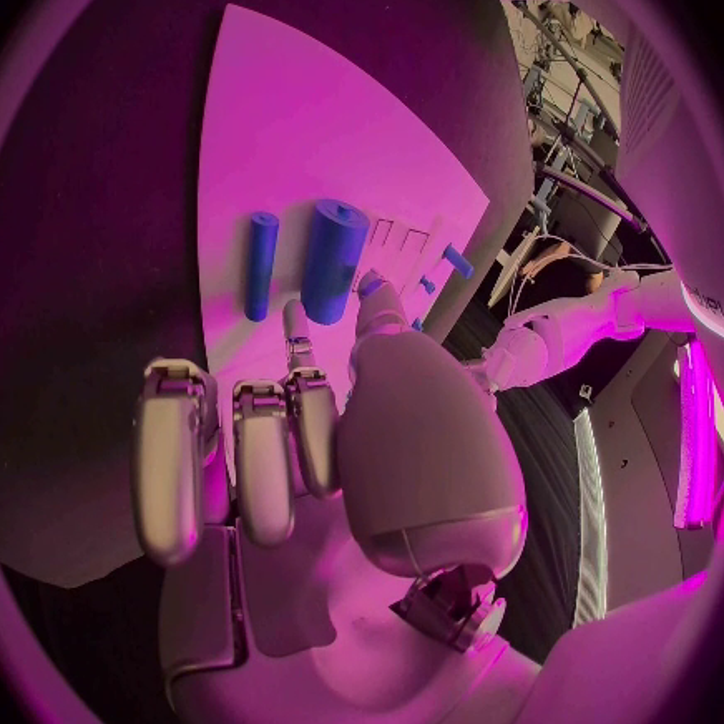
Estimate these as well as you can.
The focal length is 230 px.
Input: Camera-to-point at column 391, row 263 range (mm)? Just the number.
Output: 186
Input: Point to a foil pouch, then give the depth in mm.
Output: No foil pouch in this image
Input: Give me the depth of the point at column 417, row 298. In mm, please. Just the number.
Output: 316
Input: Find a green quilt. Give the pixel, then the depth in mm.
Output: Not in frame
